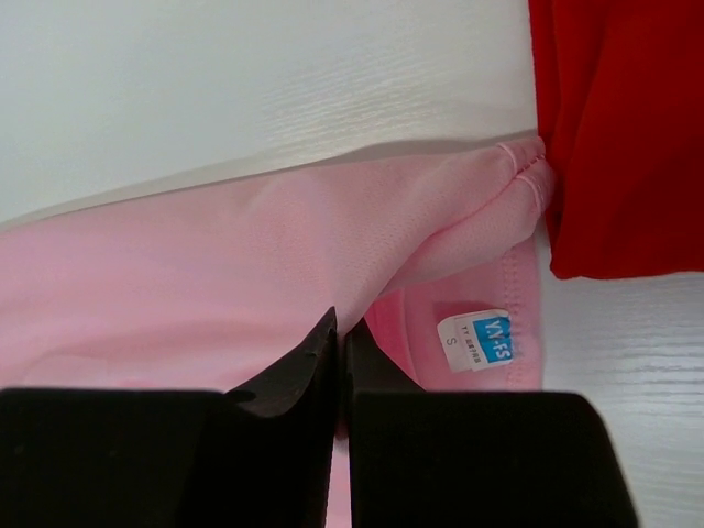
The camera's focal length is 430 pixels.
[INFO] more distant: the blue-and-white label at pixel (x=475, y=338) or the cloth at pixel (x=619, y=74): the blue-and-white label
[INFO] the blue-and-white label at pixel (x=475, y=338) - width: 1.1 inches
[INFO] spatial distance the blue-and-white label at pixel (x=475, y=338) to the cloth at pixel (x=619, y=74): 4.0 inches
